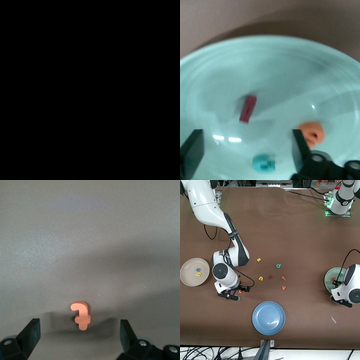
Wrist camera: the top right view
the green plate at <198, 86> position wrt fingertips:
Left by 3.8 cm, up by 4.5 cm, back by 1.0 cm.
